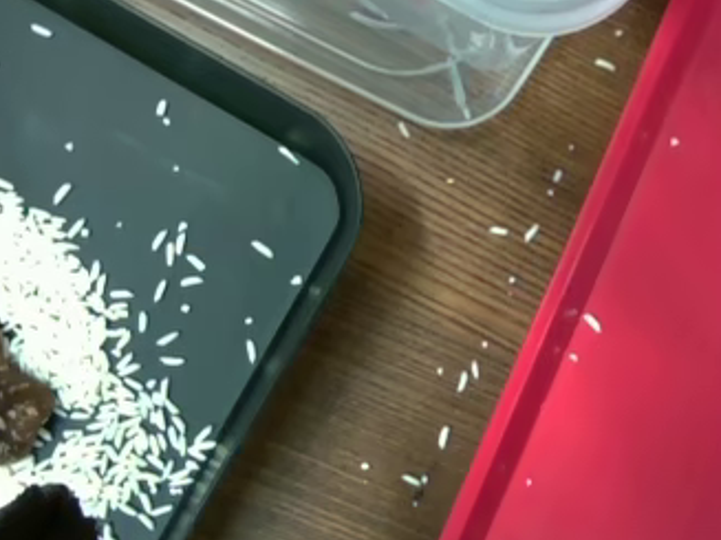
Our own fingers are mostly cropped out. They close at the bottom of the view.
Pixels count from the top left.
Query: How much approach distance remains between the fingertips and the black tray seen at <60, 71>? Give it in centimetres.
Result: Around 13.9 cm forward.
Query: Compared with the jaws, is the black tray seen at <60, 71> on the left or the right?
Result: The answer is left.
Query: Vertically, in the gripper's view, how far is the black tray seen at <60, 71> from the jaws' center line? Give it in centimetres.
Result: Moving 3.4 cm up aligns it.
